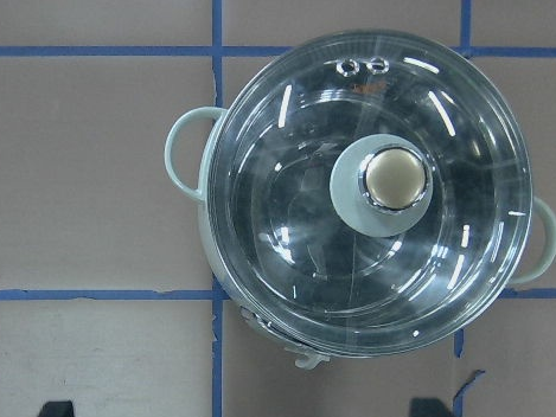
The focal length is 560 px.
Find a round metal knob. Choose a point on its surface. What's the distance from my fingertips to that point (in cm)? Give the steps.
Where the fingertips would meet: pixel (240, 415), depth ≈ 15.9 cm
Round metal knob: pixel (395, 173), depth ≈ 34.5 cm
Forward = object depth - fingertip depth = 34.5 - 15.9 = 18.6 cm
Right of the fingertips ≈ 11.0 cm
Down from the fingertips ≈ -10.6 cm
Total distance = sqrt(forward^2 + right^2 + down^2) = sqrt(18.6^2 + 11.0^2 + (-10.6)^2) = 24.1 cm
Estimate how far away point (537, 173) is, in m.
0.54
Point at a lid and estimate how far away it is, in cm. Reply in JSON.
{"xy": [369, 188], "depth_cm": 34.7}
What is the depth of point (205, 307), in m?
0.54
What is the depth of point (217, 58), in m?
0.54
